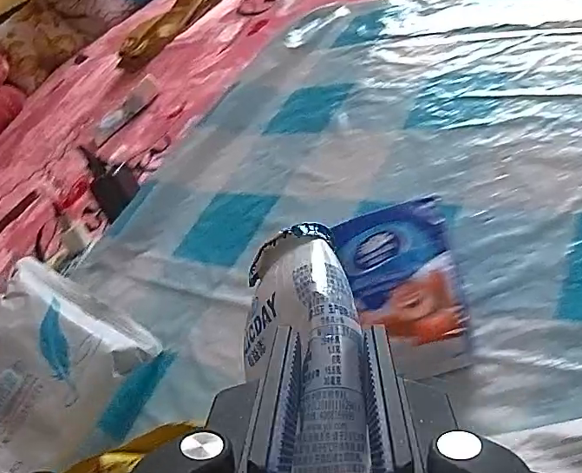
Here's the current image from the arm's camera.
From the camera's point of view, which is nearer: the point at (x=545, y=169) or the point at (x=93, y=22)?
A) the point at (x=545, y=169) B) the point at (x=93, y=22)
A
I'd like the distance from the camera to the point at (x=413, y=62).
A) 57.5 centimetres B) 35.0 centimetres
B
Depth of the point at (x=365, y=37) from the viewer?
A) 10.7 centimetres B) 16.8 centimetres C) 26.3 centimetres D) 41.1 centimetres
D
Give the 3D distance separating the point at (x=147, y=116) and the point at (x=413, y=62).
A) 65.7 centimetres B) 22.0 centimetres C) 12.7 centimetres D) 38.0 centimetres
A
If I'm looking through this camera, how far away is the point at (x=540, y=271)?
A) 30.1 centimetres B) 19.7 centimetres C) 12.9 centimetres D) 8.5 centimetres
B
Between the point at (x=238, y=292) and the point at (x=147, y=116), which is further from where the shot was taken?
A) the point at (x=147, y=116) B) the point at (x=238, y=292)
A
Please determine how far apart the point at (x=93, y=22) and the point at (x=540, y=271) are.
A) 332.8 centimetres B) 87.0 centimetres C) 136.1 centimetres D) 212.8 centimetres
D
